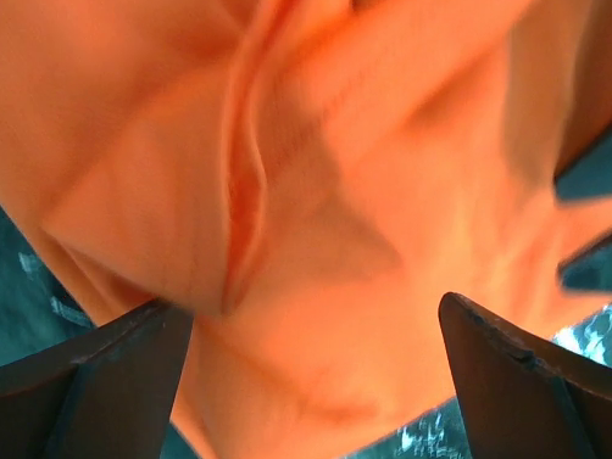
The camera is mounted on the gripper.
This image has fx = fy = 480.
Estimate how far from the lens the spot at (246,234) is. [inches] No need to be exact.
about 5 in
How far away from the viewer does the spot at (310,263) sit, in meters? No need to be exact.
about 0.16 m
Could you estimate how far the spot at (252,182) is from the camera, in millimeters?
about 133 mm
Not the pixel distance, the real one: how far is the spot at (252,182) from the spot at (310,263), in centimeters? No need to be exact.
about 4 cm
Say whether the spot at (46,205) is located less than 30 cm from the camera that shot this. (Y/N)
Y
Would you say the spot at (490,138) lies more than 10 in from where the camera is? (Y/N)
N
